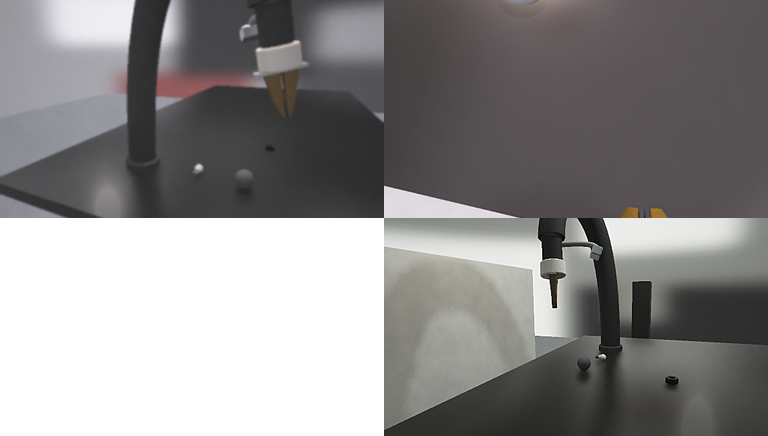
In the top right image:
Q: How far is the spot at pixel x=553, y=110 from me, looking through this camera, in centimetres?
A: 34.2
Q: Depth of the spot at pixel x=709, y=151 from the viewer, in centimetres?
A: 37.2
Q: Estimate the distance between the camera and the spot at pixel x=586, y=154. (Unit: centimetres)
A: 36.2
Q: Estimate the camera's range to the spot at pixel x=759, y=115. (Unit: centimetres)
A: 36.2
